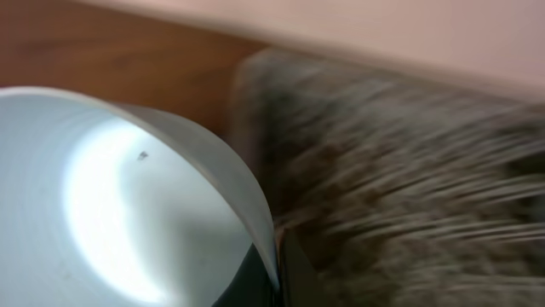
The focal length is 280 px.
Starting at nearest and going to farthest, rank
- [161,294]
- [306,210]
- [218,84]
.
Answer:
1. [161,294]
2. [306,210]
3. [218,84]

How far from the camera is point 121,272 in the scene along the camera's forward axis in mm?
135

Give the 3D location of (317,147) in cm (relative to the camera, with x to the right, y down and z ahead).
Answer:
(6.2, -0.6, 36.1)

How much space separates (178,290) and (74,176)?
0.239ft

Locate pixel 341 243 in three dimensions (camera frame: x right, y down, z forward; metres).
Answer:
(0.083, 0.106, 0.322)

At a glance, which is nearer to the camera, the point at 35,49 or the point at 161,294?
the point at 161,294

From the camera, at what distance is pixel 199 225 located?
0.132 m

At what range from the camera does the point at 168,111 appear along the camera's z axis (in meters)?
0.340

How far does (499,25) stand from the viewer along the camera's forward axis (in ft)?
1.250

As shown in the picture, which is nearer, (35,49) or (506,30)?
(35,49)

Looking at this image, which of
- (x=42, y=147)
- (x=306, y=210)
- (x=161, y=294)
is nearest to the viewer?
(x=42, y=147)

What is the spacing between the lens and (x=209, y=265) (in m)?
0.132

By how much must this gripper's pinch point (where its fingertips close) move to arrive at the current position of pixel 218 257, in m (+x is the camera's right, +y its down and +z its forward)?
(-0.024, 0.015, 0.036)

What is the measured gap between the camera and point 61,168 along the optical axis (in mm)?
123

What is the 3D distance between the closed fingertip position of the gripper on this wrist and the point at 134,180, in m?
0.078

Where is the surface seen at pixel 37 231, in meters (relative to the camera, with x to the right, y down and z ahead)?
(-0.103, 0.035, 0.122)

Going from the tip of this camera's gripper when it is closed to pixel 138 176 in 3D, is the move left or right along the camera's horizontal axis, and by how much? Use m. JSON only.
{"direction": "left", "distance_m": 0.063}

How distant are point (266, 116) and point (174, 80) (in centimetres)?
12.9

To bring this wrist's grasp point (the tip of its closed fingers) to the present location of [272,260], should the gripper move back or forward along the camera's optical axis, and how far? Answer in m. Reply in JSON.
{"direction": "back", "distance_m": 0.020}

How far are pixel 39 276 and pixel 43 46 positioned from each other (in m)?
0.330

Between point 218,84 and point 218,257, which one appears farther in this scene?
point 218,84

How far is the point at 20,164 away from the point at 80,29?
0.321m

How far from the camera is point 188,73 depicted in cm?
36.8

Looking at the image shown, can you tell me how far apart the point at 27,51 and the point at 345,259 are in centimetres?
44.5

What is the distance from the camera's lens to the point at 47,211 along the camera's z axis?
0.124 meters

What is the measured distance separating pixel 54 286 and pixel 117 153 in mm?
63

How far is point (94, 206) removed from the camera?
133mm
